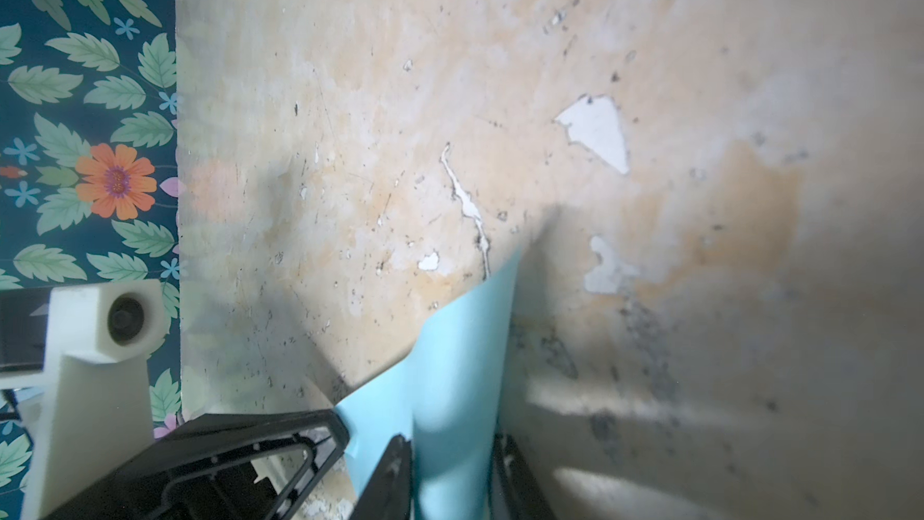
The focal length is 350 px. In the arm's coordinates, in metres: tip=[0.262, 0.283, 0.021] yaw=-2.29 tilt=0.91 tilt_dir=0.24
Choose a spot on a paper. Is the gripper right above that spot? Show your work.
Paper: at (455, 410)
Where the gripper would land: (441, 454)
Gap right in the picture: about 0.004 m
Gap up in the picture: about 0.013 m
Picture right, in the arm's axes = (cos(yaw), sin(yaw)) = (cos(-2.29), sin(-2.29)) = (-0.659, -0.752)
Picture up, in the arm's axes = (-sin(yaw), cos(yaw)) = (0.752, -0.659)
Move = gap right * picture right + gap up * picture up = 0.004 * (-0.659, -0.752) + 0.013 * (0.752, -0.659) = (0.007, -0.012) m
New position = tip + move = (0.262, 0.283) + (0.007, -0.012) = (0.269, 0.271) m
Length of the move = sqrt(0.007^2 + (-0.012)^2) = 0.014 m
Lined up (within 0.02 m)? 0.014 < 0.02, so yes
